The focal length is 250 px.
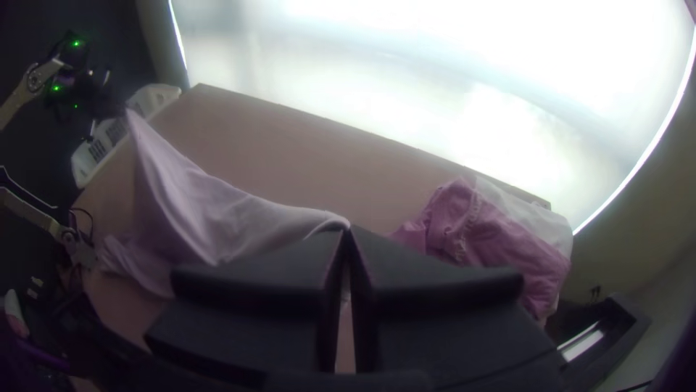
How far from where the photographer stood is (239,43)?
800mm

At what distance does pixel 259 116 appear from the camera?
650mm

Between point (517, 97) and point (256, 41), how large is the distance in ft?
2.793

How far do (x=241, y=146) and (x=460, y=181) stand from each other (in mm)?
491

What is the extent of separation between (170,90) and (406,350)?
3.636 feet

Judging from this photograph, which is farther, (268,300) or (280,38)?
(280,38)

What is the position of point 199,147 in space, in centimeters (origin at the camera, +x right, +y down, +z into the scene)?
(-39.0, -5.1, 56.9)

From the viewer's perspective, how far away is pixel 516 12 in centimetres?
39.4

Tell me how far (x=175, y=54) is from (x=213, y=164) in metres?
1.017

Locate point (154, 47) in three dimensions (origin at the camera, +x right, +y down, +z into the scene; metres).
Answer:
(-1.232, -0.756, 1.083)

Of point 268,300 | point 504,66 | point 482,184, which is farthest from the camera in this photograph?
point 504,66

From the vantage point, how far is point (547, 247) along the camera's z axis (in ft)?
0.936

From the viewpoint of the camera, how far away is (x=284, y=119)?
25.21 inches

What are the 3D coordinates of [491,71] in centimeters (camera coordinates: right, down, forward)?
(36.6, -24.3, 52.8)

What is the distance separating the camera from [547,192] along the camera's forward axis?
2.093ft

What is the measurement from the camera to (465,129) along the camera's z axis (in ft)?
2.184

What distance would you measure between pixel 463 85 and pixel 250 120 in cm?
58.4

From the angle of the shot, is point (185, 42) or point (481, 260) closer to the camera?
point (481, 260)

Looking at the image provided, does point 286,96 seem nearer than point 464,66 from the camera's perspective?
No

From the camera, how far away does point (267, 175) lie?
512 millimetres

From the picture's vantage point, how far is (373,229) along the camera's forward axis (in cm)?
43.6

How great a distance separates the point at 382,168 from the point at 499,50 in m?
0.418

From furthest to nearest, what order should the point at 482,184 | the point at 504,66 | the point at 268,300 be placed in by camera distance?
the point at 504,66 > the point at 482,184 > the point at 268,300
